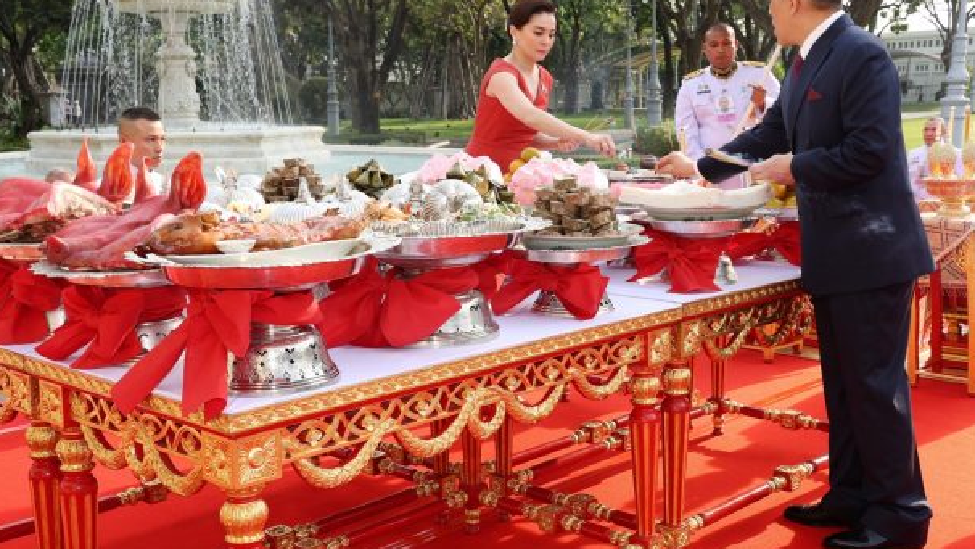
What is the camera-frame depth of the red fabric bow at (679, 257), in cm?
326.4
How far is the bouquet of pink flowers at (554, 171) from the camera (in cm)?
331.1
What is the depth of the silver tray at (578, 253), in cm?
278.7
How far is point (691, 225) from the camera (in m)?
3.232
